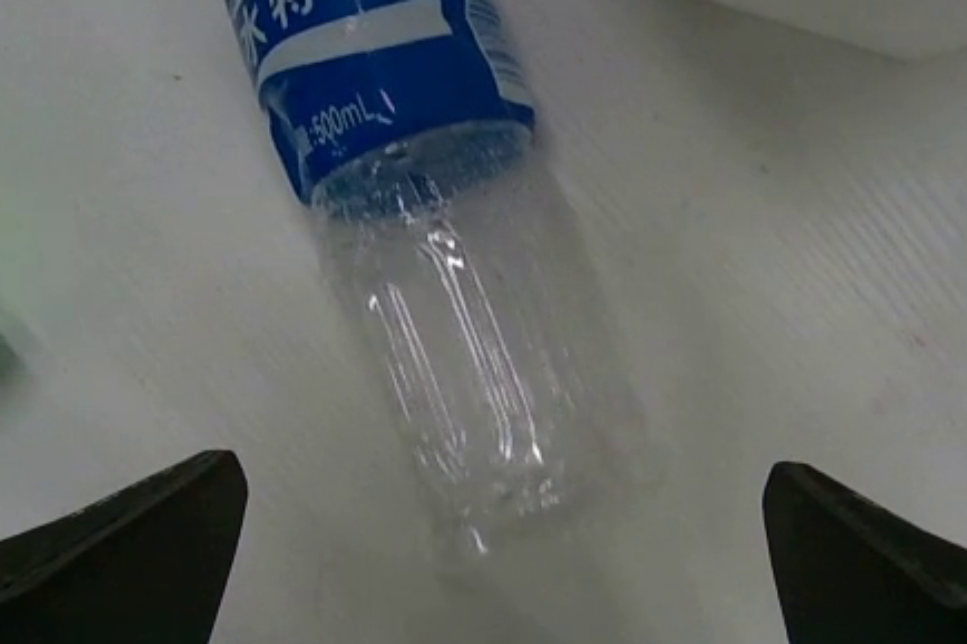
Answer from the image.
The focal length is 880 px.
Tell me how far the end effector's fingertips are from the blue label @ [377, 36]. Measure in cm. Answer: 11.9
